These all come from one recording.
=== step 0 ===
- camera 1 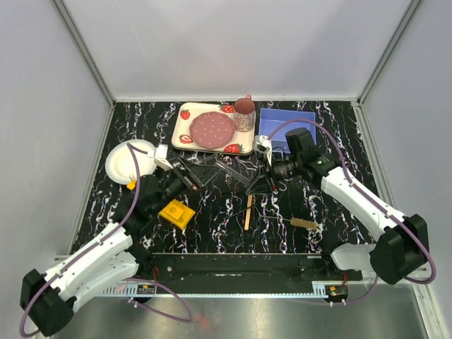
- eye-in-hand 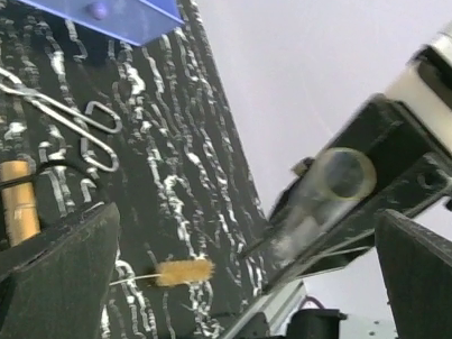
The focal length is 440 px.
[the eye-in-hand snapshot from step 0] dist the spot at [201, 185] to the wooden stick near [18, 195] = 0.307 m.
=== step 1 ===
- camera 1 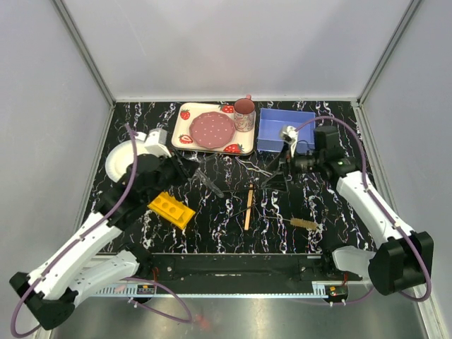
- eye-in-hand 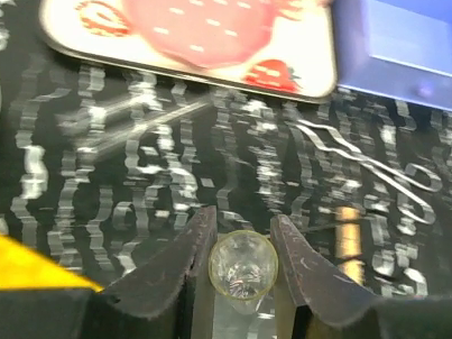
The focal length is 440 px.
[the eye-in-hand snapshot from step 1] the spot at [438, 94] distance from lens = 0.586 m.
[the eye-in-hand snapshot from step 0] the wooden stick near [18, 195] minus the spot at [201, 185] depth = -0.278 m.
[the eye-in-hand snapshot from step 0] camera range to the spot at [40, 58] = 0.441 m.
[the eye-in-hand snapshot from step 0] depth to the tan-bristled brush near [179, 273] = 0.504 m.
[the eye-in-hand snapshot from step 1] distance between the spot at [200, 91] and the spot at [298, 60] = 0.144 m.
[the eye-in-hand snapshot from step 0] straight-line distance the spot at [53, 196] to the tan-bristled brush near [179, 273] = 0.170 m.
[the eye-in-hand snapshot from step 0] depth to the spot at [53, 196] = 0.408 m.
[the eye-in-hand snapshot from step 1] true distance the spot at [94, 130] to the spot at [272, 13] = 0.272 m.
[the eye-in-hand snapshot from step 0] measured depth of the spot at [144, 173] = 0.533 m.
